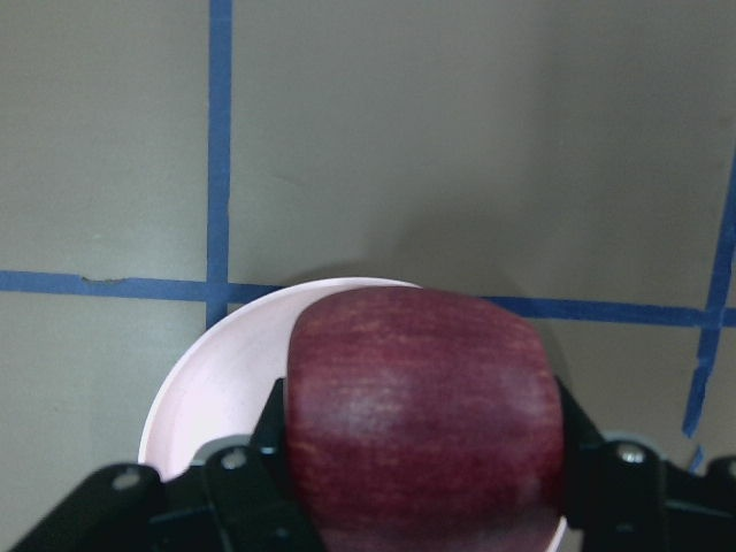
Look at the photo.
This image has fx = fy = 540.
Estimate the distance from the camera to the spot at pixel (159, 105). (Unit: mm) Format: JSON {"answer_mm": 238}
Are the camera and the spot at pixel (160, 27) less than 98 mm apart? Format: JSON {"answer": false}
Measure the straight-line distance from the spot at pixel (568, 336) to the spot at pixel (582, 124). (Unit: mm) Format: JSON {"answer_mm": 100}
What's the distance to the spot at pixel (547, 176) from the camera position in mm? Format: JSON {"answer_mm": 248}
Would you say the spot at pixel (122, 442) lies more than 600 mm from where the camera is? Format: JSON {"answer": false}
How distant is the spot at pixel (232, 230) from the spot at pixel (122, 442) in mm? Format: JSON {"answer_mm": 122}
From the spot at pixel (159, 105), how far is the spot at pixel (160, 27) in mm? Format: JSON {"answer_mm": 33}
